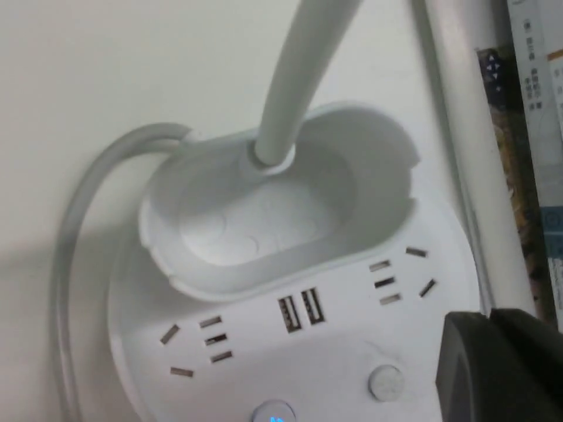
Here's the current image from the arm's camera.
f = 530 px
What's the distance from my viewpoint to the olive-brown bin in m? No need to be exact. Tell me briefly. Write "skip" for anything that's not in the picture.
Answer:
skip
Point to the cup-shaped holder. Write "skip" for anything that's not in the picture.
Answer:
(270, 206)
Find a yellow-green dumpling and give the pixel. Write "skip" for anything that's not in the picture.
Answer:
skip
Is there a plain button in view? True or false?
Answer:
true
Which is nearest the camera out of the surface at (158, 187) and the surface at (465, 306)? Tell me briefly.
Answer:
The surface at (158, 187) sits closer.
